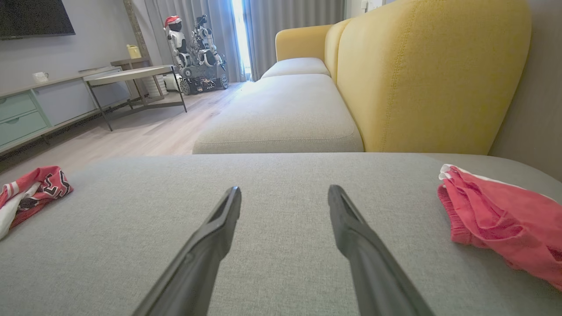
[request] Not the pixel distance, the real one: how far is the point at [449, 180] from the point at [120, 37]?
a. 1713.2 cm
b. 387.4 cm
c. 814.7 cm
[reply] b
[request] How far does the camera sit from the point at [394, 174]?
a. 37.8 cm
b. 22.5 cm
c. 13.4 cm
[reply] a
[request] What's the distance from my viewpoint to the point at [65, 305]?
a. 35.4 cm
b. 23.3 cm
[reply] b
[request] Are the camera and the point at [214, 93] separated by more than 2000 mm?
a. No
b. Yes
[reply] b
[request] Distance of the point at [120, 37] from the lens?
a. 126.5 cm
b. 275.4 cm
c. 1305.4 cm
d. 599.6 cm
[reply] b
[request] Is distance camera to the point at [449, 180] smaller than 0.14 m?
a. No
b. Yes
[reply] a
